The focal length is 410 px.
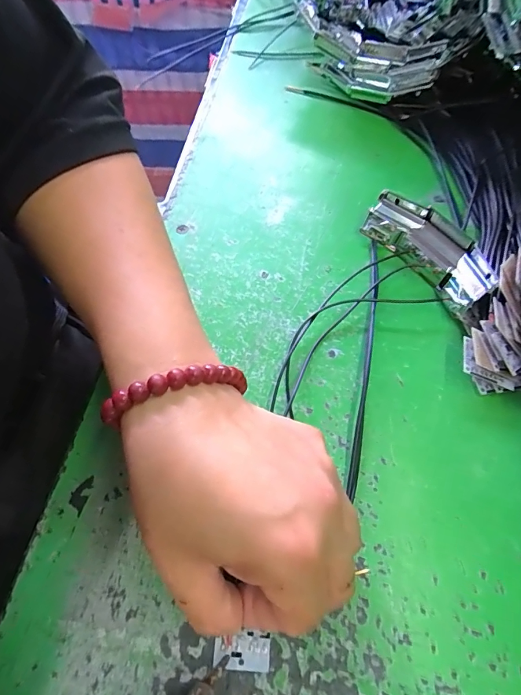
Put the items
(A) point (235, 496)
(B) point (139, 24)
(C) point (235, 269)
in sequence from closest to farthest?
1. (A) point (235, 496)
2. (C) point (235, 269)
3. (B) point (139, 24)

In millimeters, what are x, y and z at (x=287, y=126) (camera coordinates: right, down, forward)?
(26, -208, 383)

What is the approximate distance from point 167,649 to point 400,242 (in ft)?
0.90

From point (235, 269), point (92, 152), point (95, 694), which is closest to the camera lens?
point (95, 694)

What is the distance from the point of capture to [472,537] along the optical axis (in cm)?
20.3

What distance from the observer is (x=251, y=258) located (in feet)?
0.98

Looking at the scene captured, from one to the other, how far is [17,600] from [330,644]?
0.490 feet

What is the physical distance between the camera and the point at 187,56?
79.0 cm

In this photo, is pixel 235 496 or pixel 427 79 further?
pixel 427 79

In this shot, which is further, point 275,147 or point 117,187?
point 275,147

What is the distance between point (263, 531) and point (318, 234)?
22.8 centimetres

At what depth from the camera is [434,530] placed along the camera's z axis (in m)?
0.20

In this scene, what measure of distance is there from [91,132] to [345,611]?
0.27m

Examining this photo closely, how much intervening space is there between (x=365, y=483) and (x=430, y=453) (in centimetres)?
4.0

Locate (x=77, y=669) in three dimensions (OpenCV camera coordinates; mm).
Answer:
(-81, 143, 181)

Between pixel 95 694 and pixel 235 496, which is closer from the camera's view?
pixel 235 496

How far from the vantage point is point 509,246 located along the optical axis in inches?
11.00

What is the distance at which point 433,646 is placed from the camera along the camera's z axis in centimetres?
18.2

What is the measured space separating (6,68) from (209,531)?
0.21m

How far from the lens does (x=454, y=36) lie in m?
0.33

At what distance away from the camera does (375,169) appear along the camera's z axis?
0.34m

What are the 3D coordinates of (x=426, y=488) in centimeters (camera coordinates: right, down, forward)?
(8.7, 7.4, 21.4)

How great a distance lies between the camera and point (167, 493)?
0.478ft
